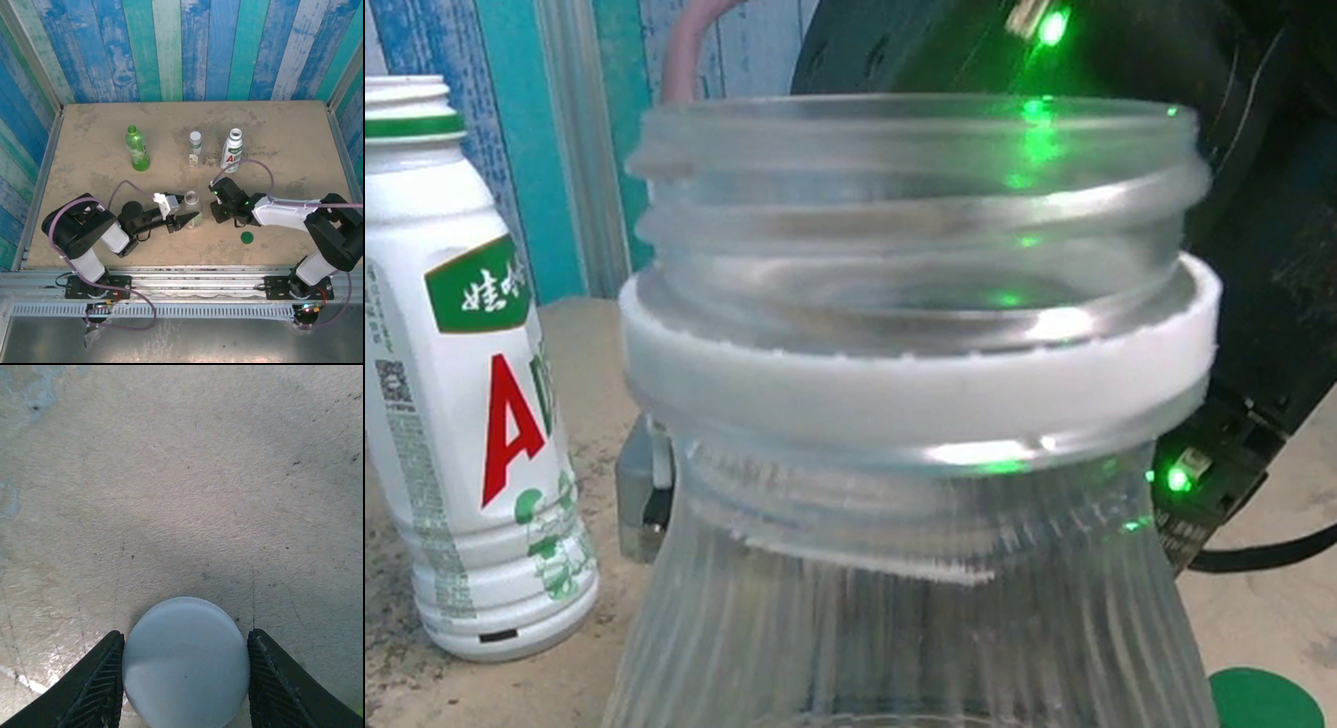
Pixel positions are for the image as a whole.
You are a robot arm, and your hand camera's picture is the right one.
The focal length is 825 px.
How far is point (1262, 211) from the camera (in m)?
0.140
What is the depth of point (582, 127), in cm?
76.9
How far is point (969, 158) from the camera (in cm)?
5.5
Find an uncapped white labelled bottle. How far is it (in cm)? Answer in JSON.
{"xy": [459, 411], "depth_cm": 26.4}
